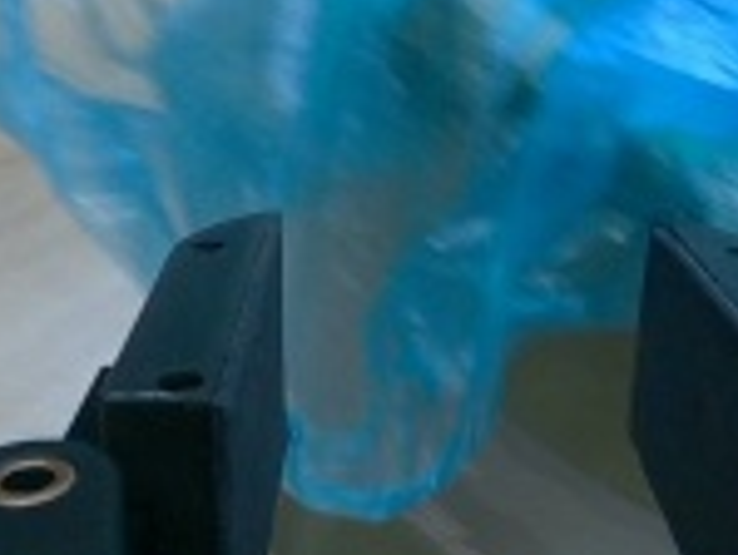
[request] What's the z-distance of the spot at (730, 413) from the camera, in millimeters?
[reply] 83 mm
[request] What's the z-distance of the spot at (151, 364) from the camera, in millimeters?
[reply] 78 mm
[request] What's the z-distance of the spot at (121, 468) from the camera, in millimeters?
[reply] 74 mm
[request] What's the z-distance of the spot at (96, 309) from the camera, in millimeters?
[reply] 313 mm
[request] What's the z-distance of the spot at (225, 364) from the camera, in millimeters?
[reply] 78 mm
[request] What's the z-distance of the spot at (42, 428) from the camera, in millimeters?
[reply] 286 mm
